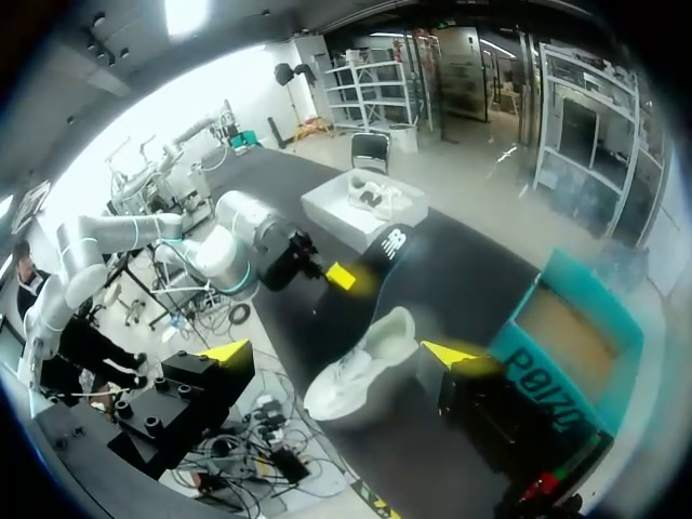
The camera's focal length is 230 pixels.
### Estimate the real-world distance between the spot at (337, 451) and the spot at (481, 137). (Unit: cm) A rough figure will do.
451 centimeters

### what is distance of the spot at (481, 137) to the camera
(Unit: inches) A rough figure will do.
119 inches

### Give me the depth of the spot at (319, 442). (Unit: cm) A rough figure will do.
85 centimeters

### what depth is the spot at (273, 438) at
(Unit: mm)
864 millimeters

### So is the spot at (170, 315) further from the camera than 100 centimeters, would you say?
yes

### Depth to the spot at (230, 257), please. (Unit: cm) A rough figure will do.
42 centimeters

